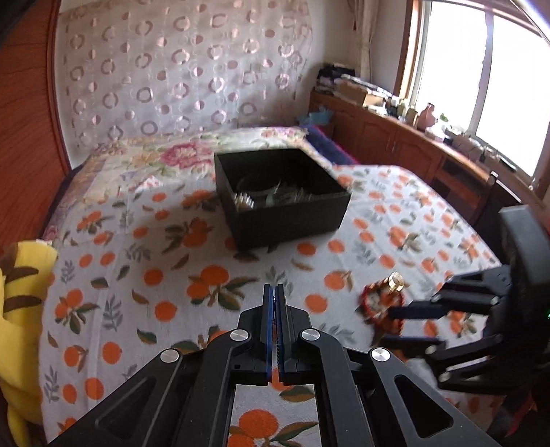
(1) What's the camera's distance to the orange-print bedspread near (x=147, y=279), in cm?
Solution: Around 18.9cm.
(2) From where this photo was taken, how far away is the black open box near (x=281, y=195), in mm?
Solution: I'd estimate 273mm.
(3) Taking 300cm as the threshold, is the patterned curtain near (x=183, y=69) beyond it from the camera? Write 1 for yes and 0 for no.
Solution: 0
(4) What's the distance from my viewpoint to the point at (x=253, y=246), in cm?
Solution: Somewhere near 22.9cm.
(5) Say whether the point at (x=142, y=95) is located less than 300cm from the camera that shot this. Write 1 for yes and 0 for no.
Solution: 1
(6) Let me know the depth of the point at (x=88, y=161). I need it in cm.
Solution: That's 85.6cm.
